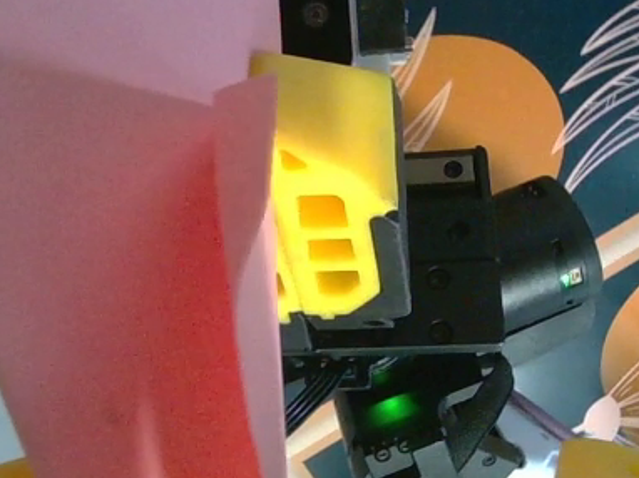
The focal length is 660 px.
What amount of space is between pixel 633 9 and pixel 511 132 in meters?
0.164

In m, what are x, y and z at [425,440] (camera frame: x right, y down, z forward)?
(0.043, 0.081, 0.267)

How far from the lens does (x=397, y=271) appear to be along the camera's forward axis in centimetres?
14.6

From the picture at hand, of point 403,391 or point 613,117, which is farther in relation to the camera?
point 613,117

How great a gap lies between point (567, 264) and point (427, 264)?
9.5 centimetres

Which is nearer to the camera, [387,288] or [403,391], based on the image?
[387,288]

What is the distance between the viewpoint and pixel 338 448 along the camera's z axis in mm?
712

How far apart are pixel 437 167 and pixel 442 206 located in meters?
0.014

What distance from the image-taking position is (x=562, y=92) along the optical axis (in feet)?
2.110

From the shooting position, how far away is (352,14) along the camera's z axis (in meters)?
0.210

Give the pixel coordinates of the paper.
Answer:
[47,161]

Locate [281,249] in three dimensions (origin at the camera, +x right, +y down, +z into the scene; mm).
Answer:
(-8, 2, 144)

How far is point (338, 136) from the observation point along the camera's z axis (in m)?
0.128

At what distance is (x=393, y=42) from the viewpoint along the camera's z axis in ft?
0.711

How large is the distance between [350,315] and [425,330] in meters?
0.035

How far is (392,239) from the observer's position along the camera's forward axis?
0.456ft

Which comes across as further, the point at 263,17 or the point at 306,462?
the point at 306,462

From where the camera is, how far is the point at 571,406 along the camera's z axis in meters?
0.706
